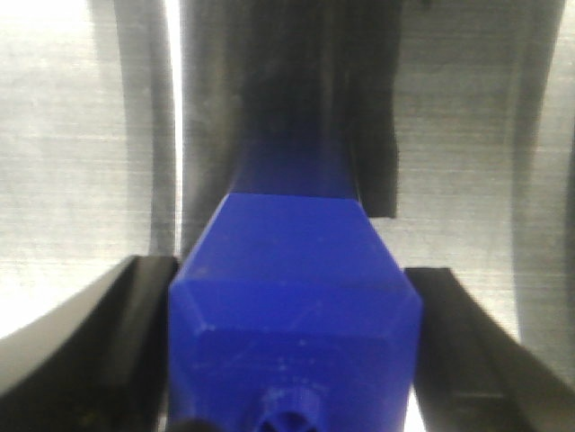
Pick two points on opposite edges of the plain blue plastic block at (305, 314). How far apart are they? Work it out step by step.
Physical size ≈ 4.5 cm
Edges: (170, 311), (420, 317)
Size in the image = √((420 - 170)² + (317 - 311)²) = 250 px
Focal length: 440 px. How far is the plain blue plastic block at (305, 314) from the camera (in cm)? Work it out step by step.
Distance from the camera = focal length · physical size / size in the image = 440 · 4.5 / 250 = 7.9 cm
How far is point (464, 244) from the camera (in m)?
0.148
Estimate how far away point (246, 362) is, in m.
0.075
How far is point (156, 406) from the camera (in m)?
0.089
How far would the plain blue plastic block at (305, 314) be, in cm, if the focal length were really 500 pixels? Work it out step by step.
Distance from the camera = focal length · physical size / size in the image = 500 · 4.5 / 250 = 9.0 cm
